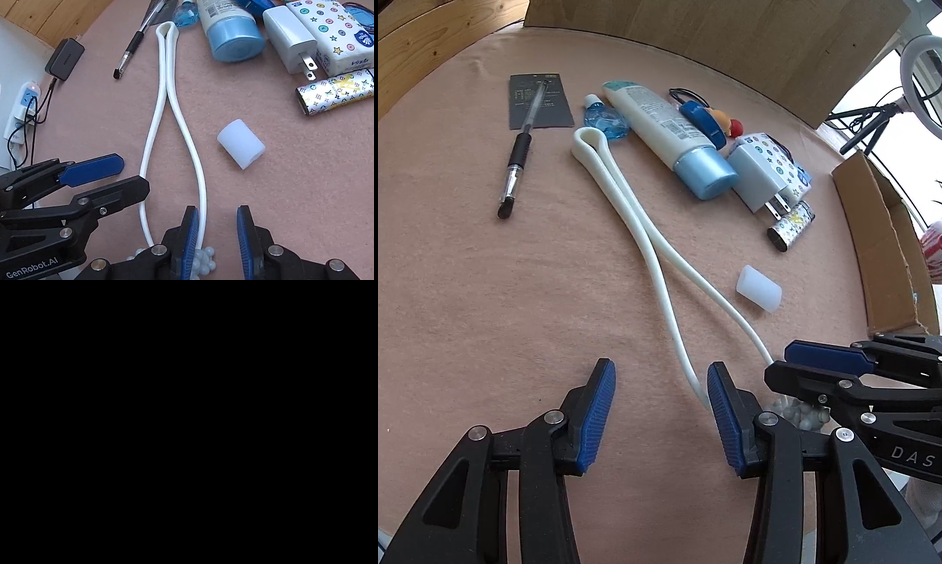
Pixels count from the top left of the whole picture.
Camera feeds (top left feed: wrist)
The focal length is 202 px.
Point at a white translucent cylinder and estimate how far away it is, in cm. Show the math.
Position in the image: (241, 144)
Opposite edges: (226, 126), (255, 160)
Apparent span = √((255 - 226)² + (160 - 126)²) = 45 px
Real span ≈ 3.0 cm
Distance = focal length · real span / apparent span = 202 · 3.0 / 45 = 13.5 cm
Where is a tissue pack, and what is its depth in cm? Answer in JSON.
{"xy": [334, 25], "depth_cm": 10.8}
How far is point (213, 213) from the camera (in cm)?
13.6
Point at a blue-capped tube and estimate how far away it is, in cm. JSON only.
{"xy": [229, 22], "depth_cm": 13.3}
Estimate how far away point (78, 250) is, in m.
0.072
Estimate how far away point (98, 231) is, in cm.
16.3
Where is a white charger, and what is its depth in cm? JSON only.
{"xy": [289, 33], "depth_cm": 11.0}
